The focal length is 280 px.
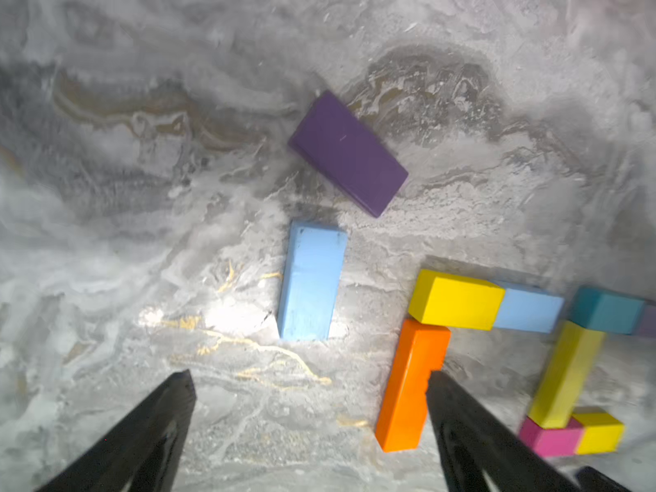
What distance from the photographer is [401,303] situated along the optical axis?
7.59 inches

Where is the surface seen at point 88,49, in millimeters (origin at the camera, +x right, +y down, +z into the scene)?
(-96, -74, 101)

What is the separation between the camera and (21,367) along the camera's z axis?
0.404ft

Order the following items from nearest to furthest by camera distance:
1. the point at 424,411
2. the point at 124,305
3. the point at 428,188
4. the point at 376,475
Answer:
the point at 124,305 < the point at 428,188 < the point at 424,411 < the point at 376,475

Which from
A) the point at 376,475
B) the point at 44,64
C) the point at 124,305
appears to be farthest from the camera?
the point at 376,475

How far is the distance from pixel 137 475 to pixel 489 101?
0.232m

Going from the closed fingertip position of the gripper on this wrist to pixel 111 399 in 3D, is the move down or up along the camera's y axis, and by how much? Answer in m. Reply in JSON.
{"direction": "down", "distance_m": 0.030}

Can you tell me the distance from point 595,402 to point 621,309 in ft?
0.407

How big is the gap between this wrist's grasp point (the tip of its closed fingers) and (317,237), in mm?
67

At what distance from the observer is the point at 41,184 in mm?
107

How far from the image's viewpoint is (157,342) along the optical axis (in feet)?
0.466

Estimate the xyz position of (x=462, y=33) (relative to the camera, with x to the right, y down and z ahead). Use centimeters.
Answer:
(7.5, -11.2, 15.6)

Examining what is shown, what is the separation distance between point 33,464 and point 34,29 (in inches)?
7.65

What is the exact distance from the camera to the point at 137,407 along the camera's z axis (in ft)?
0.240

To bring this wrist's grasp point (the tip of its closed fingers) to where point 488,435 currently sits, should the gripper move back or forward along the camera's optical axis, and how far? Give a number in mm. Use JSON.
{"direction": "back", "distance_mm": 26}

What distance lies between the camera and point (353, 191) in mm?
142

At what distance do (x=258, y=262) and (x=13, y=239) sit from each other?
0.344ft

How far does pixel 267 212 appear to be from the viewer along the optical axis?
144 mm

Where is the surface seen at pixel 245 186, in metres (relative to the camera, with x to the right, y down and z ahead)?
(-0.042, -0.028, 0.136)

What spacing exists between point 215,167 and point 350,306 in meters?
0.112

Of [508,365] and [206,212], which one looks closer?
[206,212]

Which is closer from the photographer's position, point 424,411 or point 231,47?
point 231,47

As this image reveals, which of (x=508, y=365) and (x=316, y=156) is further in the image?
(x=508, y=365)

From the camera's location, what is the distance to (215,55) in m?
0.117

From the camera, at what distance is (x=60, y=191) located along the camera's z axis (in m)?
0.110

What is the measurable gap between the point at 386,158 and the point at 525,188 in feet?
0.412

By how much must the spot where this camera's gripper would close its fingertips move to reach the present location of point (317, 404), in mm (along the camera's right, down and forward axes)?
(-2, 54, 94)
